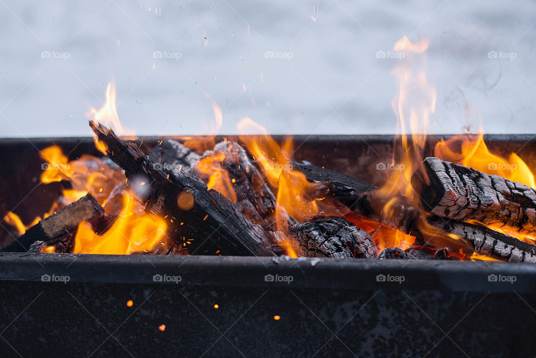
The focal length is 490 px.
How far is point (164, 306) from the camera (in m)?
0.45
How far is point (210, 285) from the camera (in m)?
0.44
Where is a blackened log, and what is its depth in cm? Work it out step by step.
Position in the image: (186, 203)
Endpoints: (89, 124), (270, 255)
Size in the image = sqrt((270 - 89)^2 + (255 - 124)^2) = 223 px
Real size ≈ 25.0 cm
Depth = focal length * real size / size in the image = 490 * 25.0 / 223 = 54.9 cm
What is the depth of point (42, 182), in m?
0.79
